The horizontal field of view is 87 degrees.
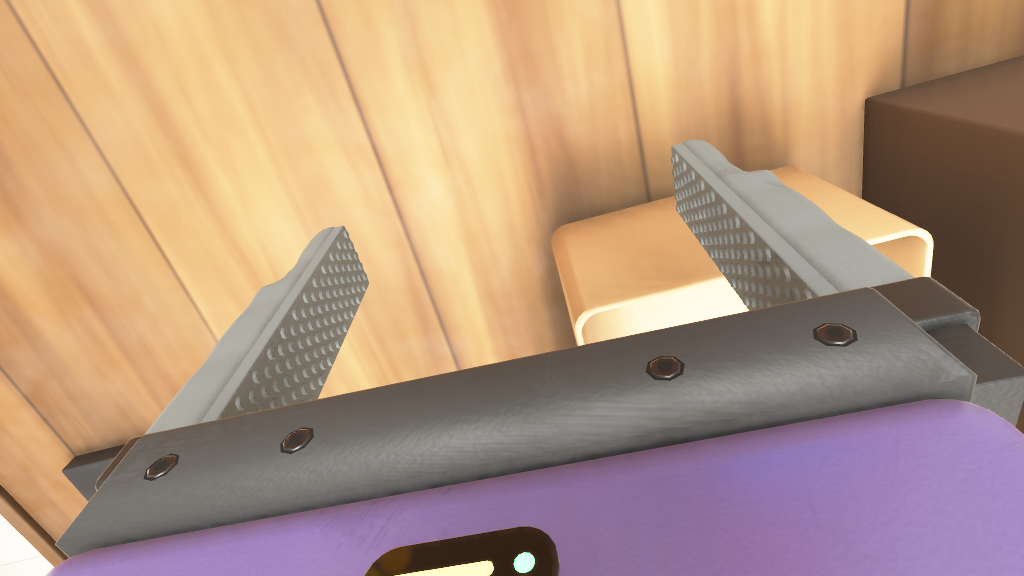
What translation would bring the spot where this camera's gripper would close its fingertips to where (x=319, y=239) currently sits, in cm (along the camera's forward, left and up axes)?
(-0.9, 6.2, -0.8)

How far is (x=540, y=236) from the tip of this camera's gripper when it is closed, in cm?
13.4

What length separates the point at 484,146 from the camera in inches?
11.51

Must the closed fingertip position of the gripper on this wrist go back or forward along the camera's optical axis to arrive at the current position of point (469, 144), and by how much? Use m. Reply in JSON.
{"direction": "forward", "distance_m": 0.107}

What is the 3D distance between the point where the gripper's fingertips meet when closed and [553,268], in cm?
14.5

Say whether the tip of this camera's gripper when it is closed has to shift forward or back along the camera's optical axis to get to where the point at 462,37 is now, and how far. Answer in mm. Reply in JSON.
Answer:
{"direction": "forward", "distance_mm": 84}

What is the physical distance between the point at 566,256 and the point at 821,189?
0.12 meters

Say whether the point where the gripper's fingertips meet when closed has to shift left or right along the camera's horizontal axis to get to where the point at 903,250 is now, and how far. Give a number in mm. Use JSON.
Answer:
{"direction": "right", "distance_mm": 159}

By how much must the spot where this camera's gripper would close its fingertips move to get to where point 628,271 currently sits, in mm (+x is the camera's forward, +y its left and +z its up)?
(46, -50, -17)

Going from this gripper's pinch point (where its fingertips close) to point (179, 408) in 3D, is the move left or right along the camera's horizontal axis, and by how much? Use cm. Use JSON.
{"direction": "left", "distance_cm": 6.6}

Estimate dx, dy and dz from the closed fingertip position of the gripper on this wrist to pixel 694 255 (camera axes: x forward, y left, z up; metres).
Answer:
(0.043, -0.077, -0.010)

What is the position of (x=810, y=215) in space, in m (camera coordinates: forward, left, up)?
(0.113, -0.062, 0.015)

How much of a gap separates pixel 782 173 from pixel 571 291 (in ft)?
0.45

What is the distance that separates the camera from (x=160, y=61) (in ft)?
0.88

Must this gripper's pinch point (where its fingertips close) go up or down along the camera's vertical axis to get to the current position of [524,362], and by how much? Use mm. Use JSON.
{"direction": "down", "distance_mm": 34}

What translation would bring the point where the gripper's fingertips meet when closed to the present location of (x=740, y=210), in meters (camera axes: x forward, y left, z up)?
(-0.061, -0.053, -0.006)

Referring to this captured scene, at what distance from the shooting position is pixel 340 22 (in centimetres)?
26.3

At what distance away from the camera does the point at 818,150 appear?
0.30 meters

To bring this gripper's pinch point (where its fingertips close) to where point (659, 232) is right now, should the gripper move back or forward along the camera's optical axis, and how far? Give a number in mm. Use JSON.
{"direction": "forward", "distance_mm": 72}

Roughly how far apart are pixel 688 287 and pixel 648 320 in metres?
0.12
